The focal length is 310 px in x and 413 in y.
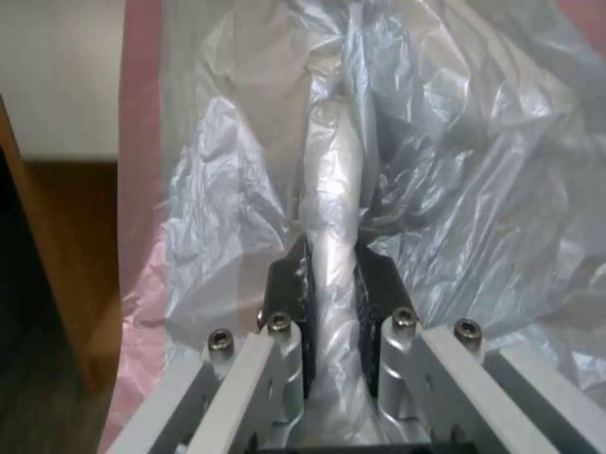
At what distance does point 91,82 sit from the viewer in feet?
0.945

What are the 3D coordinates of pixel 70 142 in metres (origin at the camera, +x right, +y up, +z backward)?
(-0.234, 0.067, -0.306)

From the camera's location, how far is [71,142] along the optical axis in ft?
1.002

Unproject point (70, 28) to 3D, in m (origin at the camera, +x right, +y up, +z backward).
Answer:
(-0.205, 0.135, -0.268)

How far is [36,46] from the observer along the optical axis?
0.270 metres

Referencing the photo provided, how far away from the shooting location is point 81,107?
0.295 m

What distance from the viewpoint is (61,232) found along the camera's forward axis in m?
0.353

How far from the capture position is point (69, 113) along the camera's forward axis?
29.6cm

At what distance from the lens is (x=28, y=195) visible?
0.312 m

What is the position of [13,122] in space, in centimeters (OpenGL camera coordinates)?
(-27.7, 7.9, -29.1)

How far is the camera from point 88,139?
0.307 metres

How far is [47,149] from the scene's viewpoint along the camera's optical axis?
1.001ft
